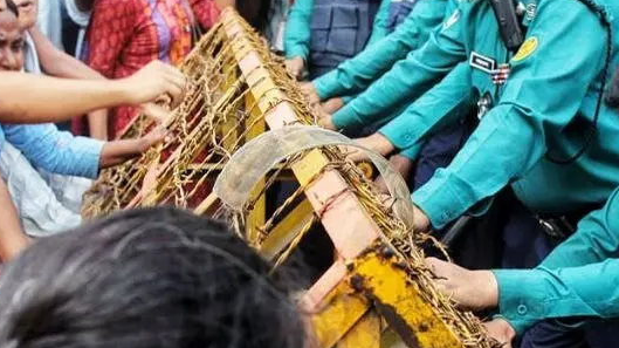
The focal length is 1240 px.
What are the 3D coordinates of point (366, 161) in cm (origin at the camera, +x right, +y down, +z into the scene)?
(11, -3, 249)

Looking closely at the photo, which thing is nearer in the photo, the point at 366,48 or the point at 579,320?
the point at 579,320

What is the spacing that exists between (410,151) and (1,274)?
13.2ft

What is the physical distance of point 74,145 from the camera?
14.3 feet

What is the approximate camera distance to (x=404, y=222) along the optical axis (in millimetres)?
2268

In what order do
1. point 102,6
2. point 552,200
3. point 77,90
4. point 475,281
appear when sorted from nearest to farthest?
point 475,281, point 77,90, point 552,200, point 102,6

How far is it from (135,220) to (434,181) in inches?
101

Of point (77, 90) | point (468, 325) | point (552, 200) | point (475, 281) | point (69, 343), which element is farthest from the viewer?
point (552, 200)

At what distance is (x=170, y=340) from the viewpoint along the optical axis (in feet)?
3.79

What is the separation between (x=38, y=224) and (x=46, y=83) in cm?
90

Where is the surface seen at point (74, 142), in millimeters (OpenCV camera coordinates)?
(-829, -110, 4363)

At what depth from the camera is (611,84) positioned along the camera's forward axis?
3275 mm

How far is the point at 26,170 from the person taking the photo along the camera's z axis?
14.2ft

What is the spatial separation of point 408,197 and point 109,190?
1.85m

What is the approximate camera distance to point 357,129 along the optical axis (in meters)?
5.68

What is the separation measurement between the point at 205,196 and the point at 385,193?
1197 millimetres

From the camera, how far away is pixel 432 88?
5.14 metres

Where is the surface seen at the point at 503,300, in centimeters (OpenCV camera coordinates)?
(46, 30, 291)

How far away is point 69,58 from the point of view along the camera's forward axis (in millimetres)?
5524

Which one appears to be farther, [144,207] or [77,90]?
[77,90]

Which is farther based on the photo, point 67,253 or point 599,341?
point 599,341

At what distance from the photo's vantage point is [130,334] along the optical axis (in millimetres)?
1147

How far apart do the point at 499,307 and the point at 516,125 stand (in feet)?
3.28
